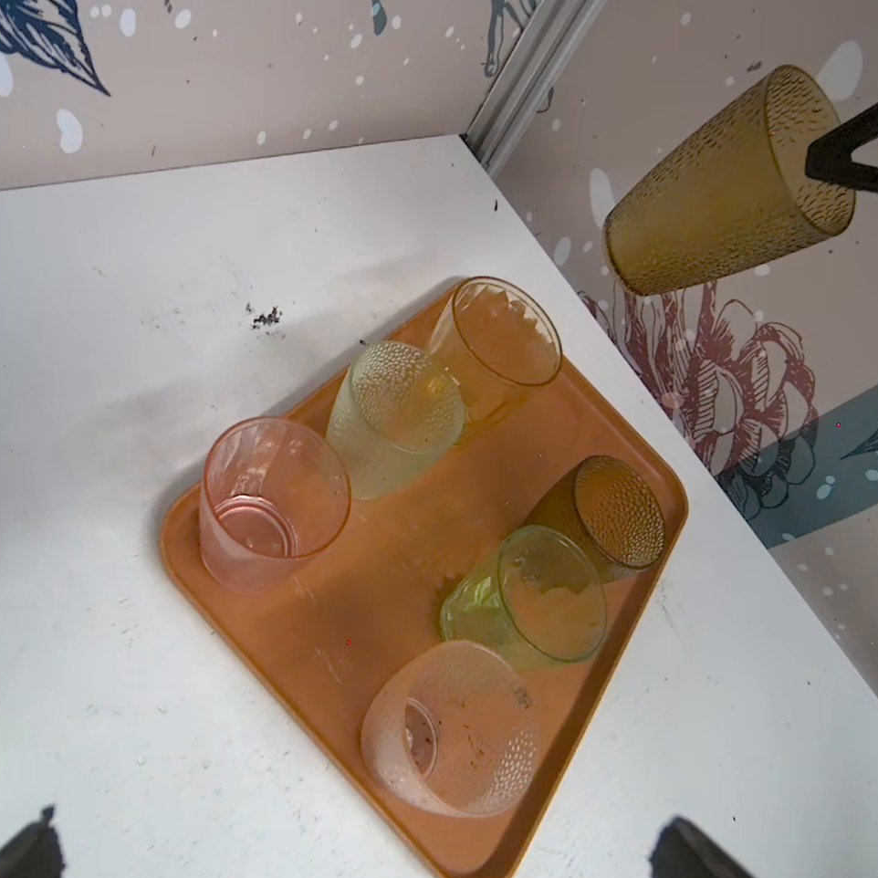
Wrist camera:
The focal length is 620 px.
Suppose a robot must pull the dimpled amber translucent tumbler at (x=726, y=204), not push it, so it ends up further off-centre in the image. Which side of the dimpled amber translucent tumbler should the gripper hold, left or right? Right.
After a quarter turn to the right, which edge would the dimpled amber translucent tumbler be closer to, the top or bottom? Bottom.
